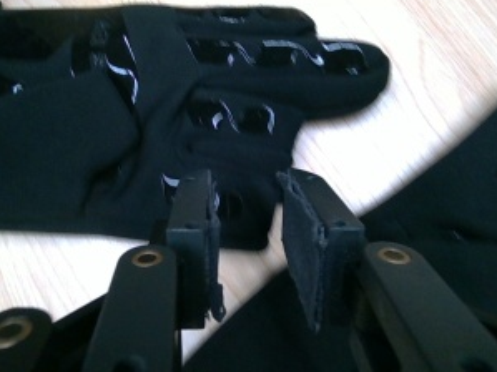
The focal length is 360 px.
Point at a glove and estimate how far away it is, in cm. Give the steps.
Pixel: (47, 113)
Edge pixels: (122, 235), (128, 7)
Size in the image = sqrt((128 - 122)**2 + (235 - 7)**2) = 228 px
Actual size ~ 8.7 cm
Depth = focal length * actual size / size in the image = 360 * 8.7 / 228 = 13.7 cm
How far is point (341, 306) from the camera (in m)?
0.075
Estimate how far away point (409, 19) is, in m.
0.147
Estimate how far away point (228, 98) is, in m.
0.136
